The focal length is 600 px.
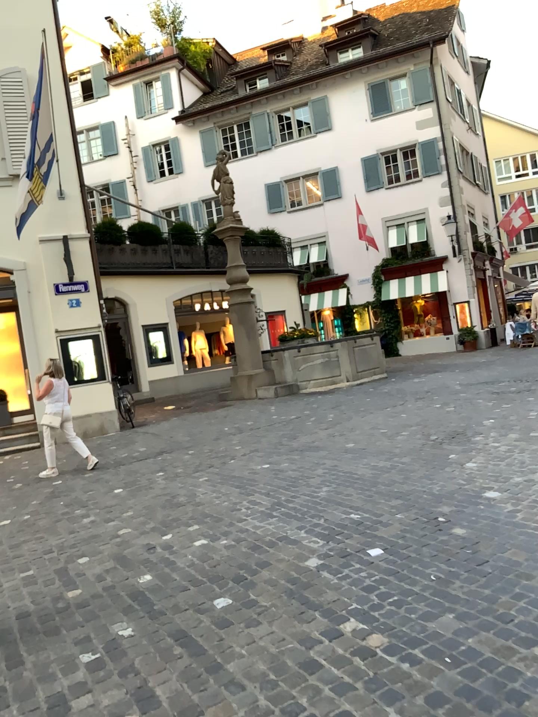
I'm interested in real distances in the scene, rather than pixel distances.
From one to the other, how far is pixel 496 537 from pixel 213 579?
1645 millimetres

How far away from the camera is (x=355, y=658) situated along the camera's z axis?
2.45 m

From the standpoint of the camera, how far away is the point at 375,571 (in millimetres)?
3215

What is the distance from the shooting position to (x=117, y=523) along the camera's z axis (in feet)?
15.5

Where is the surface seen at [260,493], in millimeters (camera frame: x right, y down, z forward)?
(-59, 1179, 4938)

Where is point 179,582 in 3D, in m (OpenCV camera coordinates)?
(-0.51, 1.33, 3.42)

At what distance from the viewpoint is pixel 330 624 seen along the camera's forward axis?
2.73m

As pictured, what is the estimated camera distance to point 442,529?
3.67 metres

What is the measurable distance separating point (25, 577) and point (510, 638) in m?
2.94

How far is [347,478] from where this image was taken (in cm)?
497

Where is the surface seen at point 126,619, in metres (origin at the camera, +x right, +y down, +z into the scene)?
(-0.73, 1.38, 3.06)

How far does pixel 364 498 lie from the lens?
4434 millimetres

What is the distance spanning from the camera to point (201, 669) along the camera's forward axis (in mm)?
2521

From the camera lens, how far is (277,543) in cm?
381
